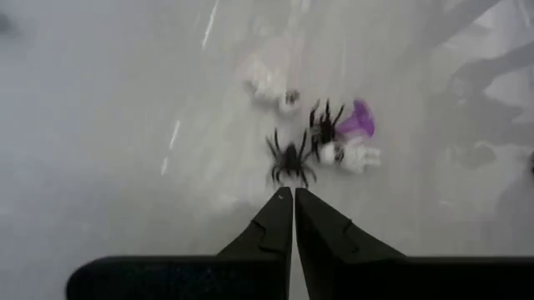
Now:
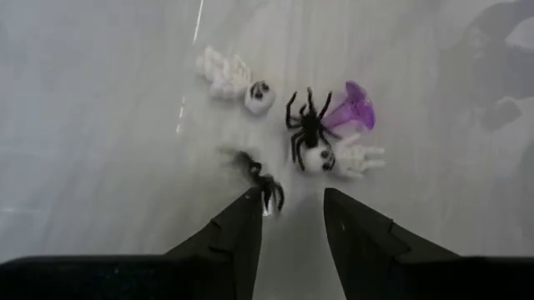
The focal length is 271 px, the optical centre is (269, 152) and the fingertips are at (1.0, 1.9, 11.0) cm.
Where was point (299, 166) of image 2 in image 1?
[316, 158]
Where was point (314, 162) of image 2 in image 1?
[328, 154]
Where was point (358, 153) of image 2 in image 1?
[360, 152]
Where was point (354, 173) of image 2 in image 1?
[356, 167]
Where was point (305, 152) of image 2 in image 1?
[321, 148]
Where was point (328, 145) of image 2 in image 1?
[339, 144]
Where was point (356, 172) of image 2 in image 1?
[358, 167]
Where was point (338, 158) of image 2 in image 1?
[345, 154]
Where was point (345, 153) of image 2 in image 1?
[350, 152]
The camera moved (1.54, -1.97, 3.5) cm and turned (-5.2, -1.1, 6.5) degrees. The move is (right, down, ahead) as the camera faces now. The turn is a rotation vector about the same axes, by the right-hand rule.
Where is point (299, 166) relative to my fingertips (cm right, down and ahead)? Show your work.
Same point in image 1: (316, 158)
Lens distortion: small
Without the rotation = (316, 158) rotated by (5.2, 1.1, -6.5) degrees = (321, 128)
Disparity in y = 128 - 166 = -38 px
Pixels from centre = 128 - 152 = -24 px
Depth = (focal length * move down - pixels from centre * move ahead) / disparity = (271 * (-1.97) - (-24) * 3.5) / (-38) = (-533.87 - (-84)) / (-38) = -449.87 / (-38) = 11.8 cm
Right of the camera = (x - centre x) * depth / focal length = (299 - 269) * 11.8 / 271 = 1.3 cm
Down from the camera = (y - centre y) * depth / focal length = (166 - 152) * 11.8 / 271 = 0.6 cm
Offset = (right, down, depth) - fingertips = (1.3, 0.6, 11.8) - (1.0, 1.9, 11.0) = (0.3, -1.3, 0.8) cm
If I closed now, would that point be between the fingertips? maybe
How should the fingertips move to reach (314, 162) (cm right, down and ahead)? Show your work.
Same point in image 1: (328, 154)
Lens distortion: small
Without the rotation = (328, 154) rotated by (5.2, 1.1, -6.5) degrees = (332, 122)
Disparity in y = 122 - 162 = -40 px
Pixels from centre = 122 - 152 = -30 px
Depth = (focal length * move down - pixels from centre * move ahead) / disparity = (271 * (-1.97) - (-30) * 3.5) / (-40) = (-533.87 - (-105)) / (-40) = -428.87 / (-40) = 10.7 cm
Right of the camera = (x - centre x) * depth / focal length = (314 - 269) * 10.7 / 271 = 1.8 cm
Down from the camera = (y - centre y) * depth / focal length = (162 - 152) * 10.7 / 271 = 0.4 cm
Offset = (right, down, depth) - fingertips = (1.8, 0.4, 10.7) - (1.0, 1.9, 11.0) = (0.8, -1.5, -0.3) cm
If I closed now, would that point be between the fingertips? maybe
